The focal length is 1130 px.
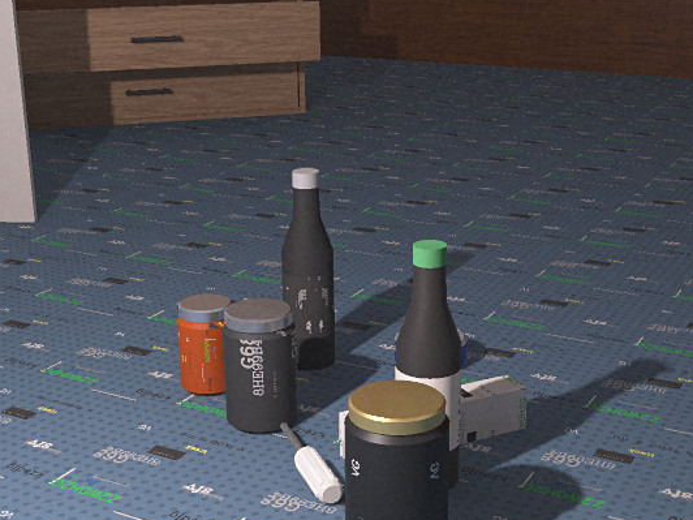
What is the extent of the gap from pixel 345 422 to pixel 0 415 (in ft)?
1.57

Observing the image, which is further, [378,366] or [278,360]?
[378,366]

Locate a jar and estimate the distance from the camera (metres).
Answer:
[259,365], 1.127 metres

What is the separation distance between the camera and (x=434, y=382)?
1.00 m

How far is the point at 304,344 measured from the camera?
1.30 meters

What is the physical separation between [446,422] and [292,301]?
0.42m

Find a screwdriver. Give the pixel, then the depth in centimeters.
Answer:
(314, 471), 103.2 centimeters

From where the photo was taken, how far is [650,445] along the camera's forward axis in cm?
112.5

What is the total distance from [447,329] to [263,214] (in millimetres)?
1009

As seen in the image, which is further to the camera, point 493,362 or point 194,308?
point 493,362

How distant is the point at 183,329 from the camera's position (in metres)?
1.23

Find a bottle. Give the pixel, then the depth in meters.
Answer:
(309, 275), 1.279 meters

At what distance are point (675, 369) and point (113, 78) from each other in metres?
1.81

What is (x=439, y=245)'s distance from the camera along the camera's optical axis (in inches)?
39.10

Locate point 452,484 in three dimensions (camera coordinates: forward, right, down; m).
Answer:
(1.047, 0.099, 0.209)

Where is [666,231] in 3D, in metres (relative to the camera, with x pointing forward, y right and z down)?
(1.845, 0.524, -0.047)

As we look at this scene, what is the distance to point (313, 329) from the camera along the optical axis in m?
1.30

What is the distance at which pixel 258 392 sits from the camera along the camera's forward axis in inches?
44.74

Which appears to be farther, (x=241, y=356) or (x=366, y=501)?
(x=241, y=356)

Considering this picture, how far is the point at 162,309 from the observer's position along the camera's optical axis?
151.8cm
